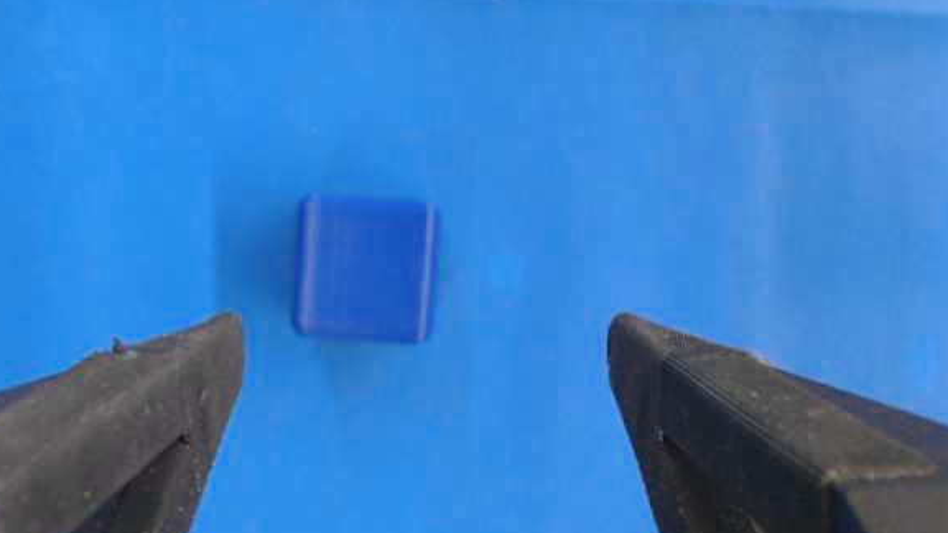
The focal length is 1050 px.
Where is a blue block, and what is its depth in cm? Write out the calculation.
Position in the image: (364, 267)
Endpoints: (361, 339), (367, 198)
Size in pixels = sqrt((367 - 361)^2 + (339 - 198)^2) = 141 px
Actual size ≈ 4.1 cm
Depth = focal length * actual size / size in pixels = 1050 * 4.1 / 141 = 30.5 cm
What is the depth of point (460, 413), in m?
0.34
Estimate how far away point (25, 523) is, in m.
0.10
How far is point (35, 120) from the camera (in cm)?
33.5
